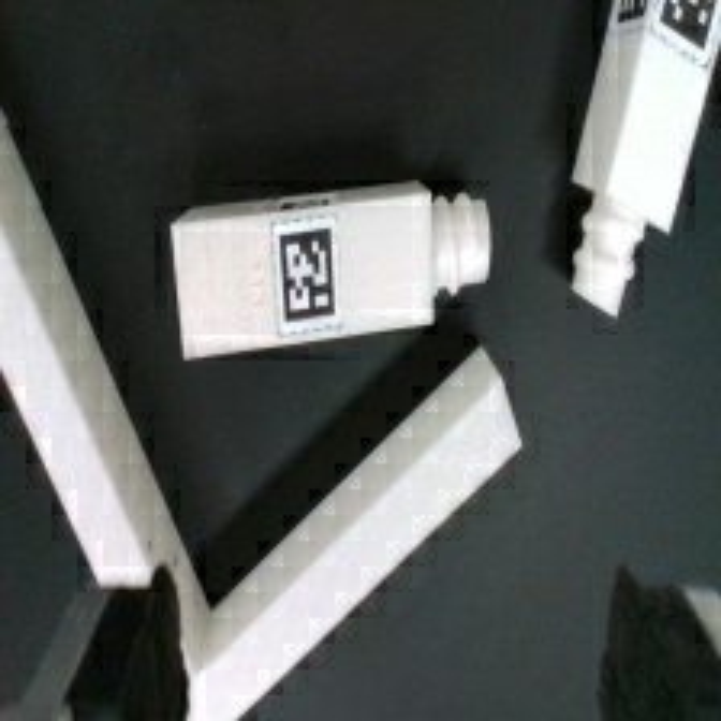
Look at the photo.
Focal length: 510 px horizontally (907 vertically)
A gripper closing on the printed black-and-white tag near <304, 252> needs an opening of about 0.023 m.
